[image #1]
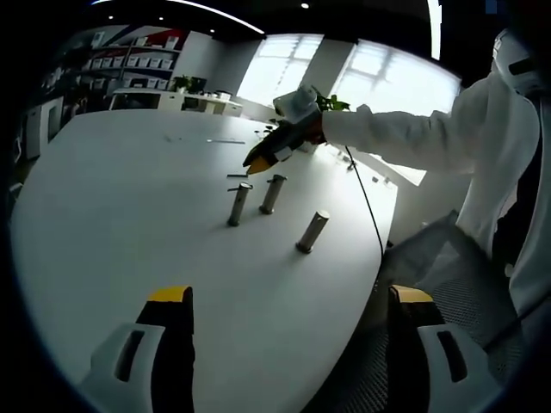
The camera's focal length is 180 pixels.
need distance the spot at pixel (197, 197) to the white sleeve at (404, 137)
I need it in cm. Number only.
37.6
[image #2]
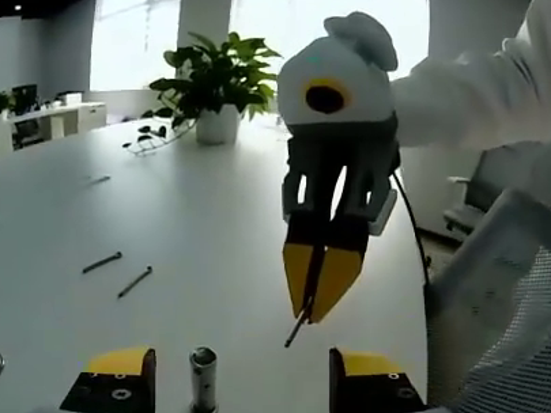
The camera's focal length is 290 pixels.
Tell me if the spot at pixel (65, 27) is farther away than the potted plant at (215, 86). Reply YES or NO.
YES
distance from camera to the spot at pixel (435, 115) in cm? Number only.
22.7
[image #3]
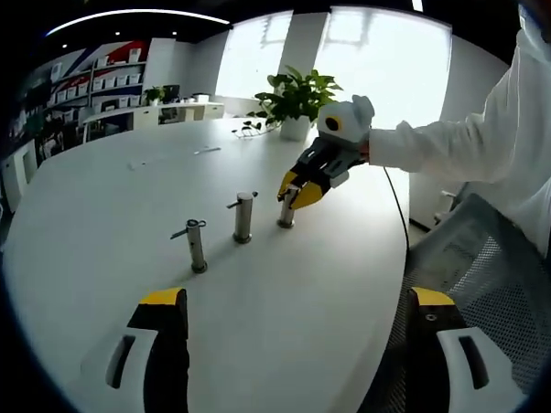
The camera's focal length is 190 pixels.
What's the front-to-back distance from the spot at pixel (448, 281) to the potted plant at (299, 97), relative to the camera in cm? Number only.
57.8
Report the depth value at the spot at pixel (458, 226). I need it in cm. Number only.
20.0
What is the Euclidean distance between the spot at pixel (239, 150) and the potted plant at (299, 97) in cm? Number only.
40.3
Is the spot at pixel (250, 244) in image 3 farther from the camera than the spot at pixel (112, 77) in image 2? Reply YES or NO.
NO
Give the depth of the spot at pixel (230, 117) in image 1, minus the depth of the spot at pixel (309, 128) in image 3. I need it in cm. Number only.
25.4
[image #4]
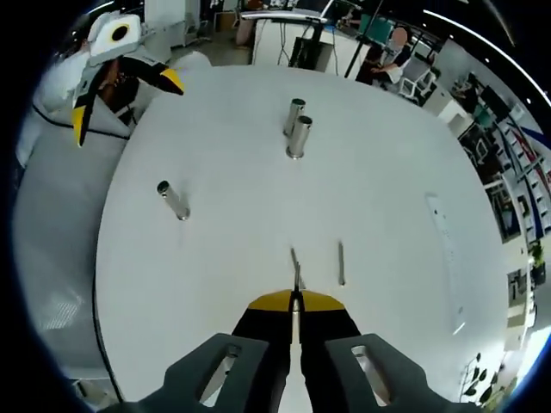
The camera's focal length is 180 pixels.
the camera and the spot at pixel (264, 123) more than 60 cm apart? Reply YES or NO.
NO
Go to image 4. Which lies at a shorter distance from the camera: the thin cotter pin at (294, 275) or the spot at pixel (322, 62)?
thin cotter pin at (294, 275)
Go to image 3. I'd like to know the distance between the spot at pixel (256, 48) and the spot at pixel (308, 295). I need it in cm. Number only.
389.1
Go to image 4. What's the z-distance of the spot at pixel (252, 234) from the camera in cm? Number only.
20.5
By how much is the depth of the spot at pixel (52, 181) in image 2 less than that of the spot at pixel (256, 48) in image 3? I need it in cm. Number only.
220.6
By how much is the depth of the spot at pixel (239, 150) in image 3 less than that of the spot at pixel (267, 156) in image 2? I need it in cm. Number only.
16.9
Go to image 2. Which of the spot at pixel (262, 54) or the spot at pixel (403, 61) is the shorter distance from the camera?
spot at pixel (262, 54)
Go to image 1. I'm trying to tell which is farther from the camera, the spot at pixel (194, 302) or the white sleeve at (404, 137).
white sleeve at (404, 137)
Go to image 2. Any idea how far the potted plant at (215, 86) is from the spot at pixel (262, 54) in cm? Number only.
17.1
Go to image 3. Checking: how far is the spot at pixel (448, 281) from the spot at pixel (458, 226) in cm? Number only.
8.7
